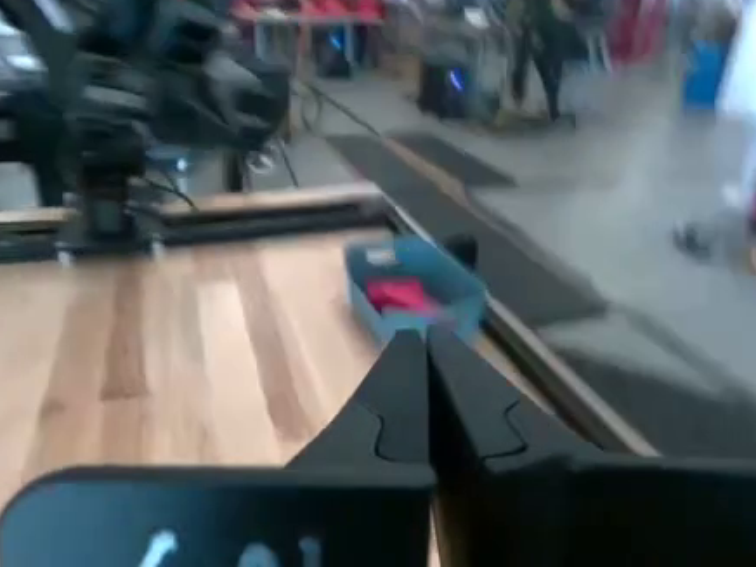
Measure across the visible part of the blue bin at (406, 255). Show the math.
True span ≈ 14.3 cm
Opposite edges: (348, 292), (483, 286)
Span in the image = √((483 - 348)² + (292 - 286)²) = 135 px
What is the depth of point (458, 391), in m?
0.079
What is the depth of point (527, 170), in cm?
447.3
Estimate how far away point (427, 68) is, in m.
5.188
